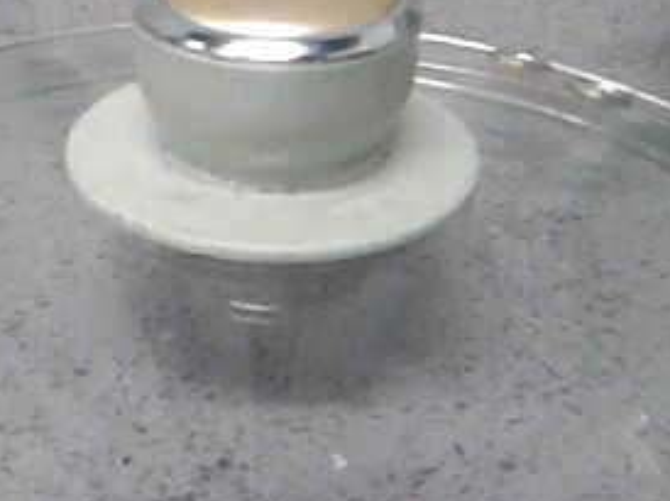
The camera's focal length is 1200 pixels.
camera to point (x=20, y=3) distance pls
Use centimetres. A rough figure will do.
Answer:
About 36 centimetres.
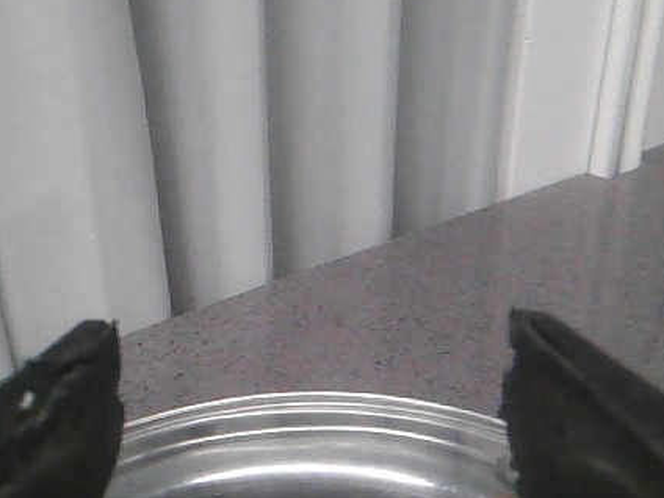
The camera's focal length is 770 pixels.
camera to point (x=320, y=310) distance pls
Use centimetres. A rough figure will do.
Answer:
About 55 centimetres.
